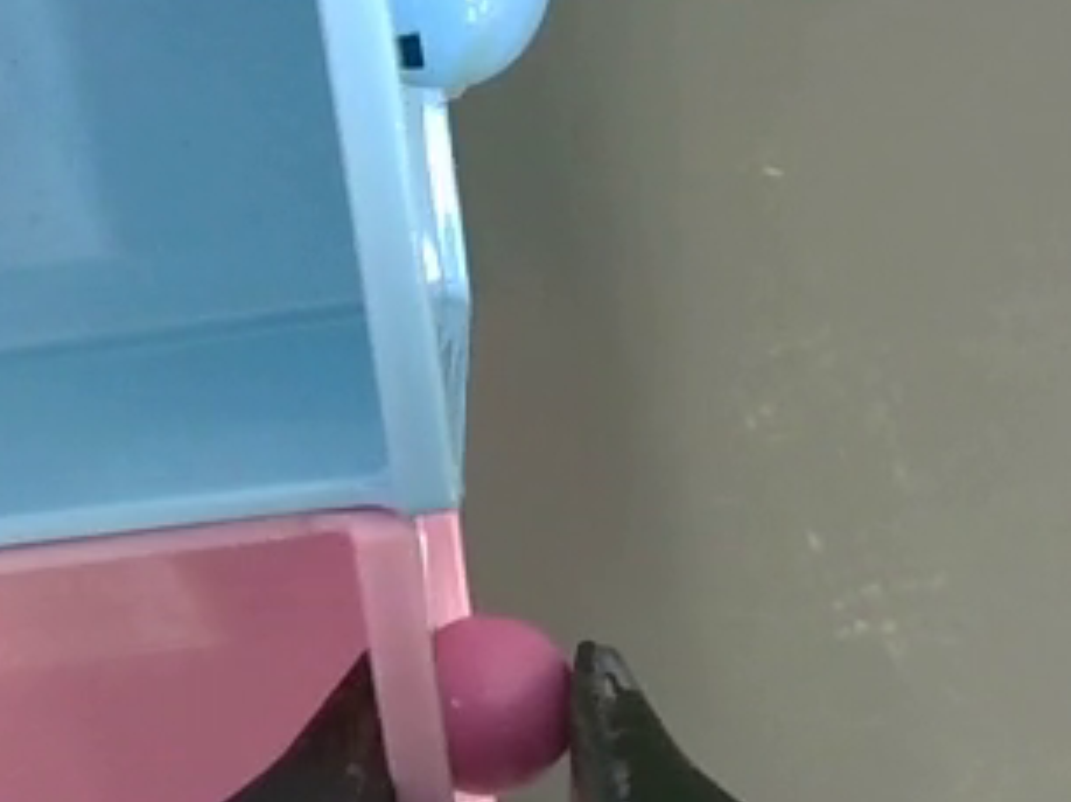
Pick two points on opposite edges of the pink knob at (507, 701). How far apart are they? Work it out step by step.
True size ≈ 1.6 cm
Opposite edges: (496, 618), (519, 785)
Size in the image = √((519 − 496)² + (785 − 618)²) = 169 px
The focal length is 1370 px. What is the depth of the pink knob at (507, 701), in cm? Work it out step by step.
Distance = focal length × true size / size in the image = 1370 × 1.6 / 169 = 13.0 cm
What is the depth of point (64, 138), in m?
0.161
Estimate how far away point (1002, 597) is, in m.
0.175
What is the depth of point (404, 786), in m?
0.108
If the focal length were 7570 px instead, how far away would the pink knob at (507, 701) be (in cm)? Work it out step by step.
Distance = focal length × true size / size in the image = 7570 × 1.6 / 169 = 71.7 cm
